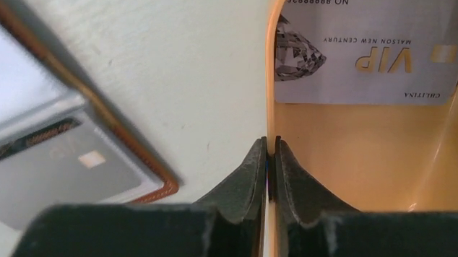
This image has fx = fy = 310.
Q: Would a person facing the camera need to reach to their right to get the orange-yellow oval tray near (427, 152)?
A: no
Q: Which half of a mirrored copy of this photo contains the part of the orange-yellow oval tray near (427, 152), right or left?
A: left
